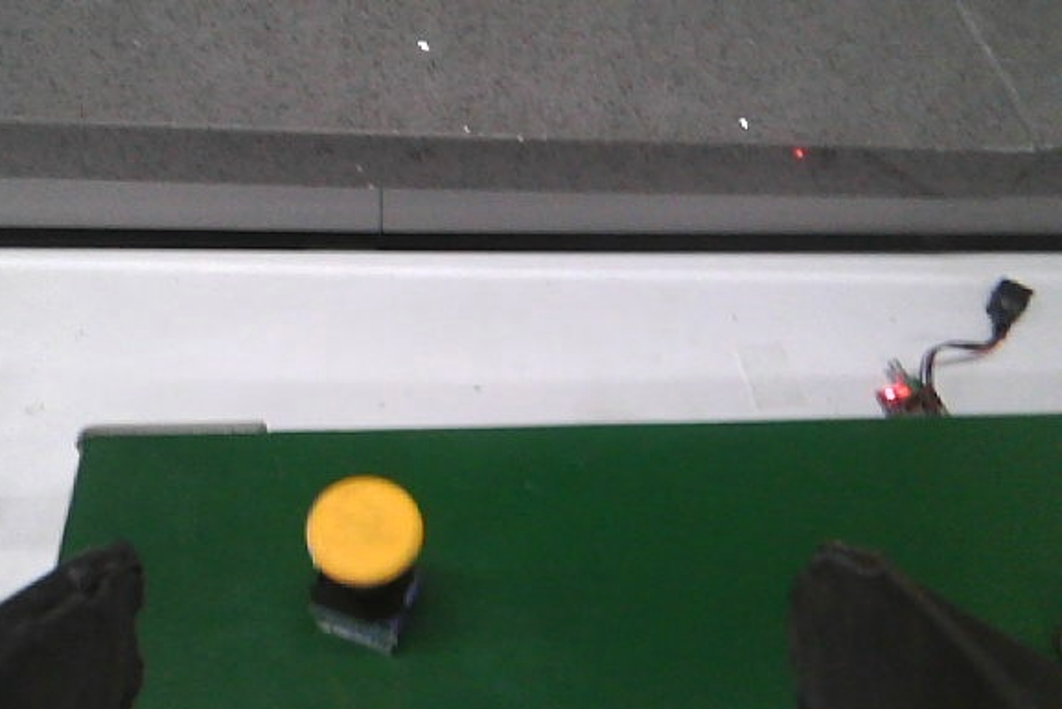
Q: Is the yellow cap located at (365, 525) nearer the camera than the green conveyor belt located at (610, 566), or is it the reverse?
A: the yellow cap
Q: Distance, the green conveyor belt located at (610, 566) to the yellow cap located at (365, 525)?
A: 11.9 centimeters
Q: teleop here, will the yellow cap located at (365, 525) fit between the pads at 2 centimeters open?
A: no
